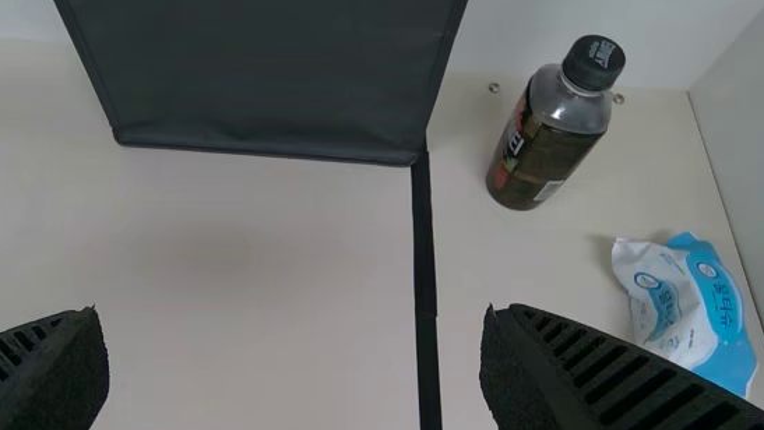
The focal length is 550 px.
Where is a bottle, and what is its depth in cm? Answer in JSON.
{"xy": [563, 112], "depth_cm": 41.6}
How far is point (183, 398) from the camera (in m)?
0.429
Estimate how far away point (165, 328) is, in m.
0.452
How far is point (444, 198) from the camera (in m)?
0.527
